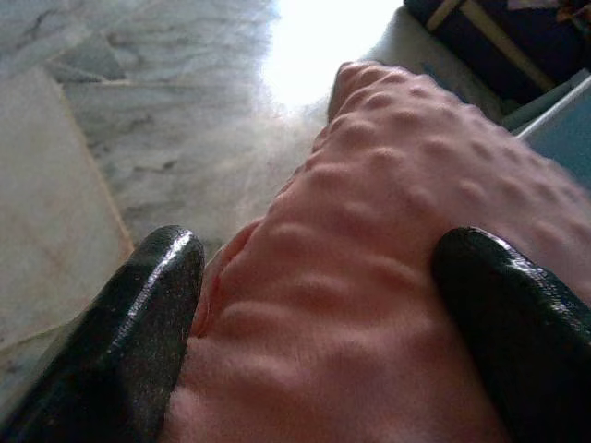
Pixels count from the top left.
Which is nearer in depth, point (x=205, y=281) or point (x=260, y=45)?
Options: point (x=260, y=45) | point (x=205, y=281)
point (x=205, y=281)
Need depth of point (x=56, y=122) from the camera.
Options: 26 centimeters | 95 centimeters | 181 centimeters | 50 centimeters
50 centimeters
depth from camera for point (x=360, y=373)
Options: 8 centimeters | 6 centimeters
8 centimeters
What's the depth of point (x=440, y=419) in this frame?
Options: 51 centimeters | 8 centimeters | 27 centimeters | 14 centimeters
8 centimeters
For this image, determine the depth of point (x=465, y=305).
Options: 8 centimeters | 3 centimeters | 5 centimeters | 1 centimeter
8 centimeters
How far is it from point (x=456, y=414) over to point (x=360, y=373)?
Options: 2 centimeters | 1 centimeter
2 centimeters
